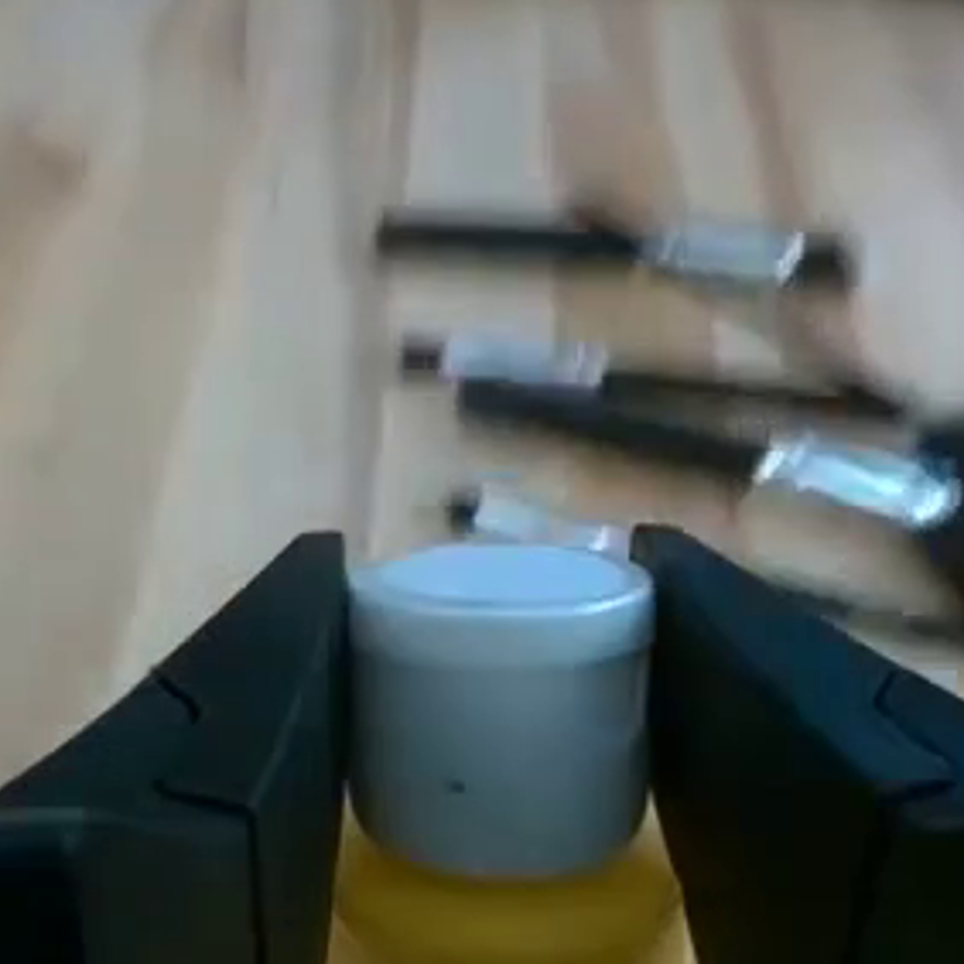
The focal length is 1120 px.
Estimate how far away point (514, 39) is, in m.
0.405
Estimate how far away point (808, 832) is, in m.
0.068
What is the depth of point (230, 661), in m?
0.077
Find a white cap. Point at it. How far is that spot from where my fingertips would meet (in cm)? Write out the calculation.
Where the fingertips would meet: at (507, 597), depth ≈ 10.9 cm
White cap: at (497, 627), depth ≈ 8.4 cm
Forward = object depth - fingertip depth = 8.4 - 10.9 = -2.5 cm
Right of the fingertips ≈ -0.3 cm
Down from the fingertips ≈ -0.2 cm
Straight-line distance = sqrt(forward^2 + right^2 + down^2) = sqrt((-2.5)^2 + (-0.3)^2 + (-0.2)^2) = 2.5 cm
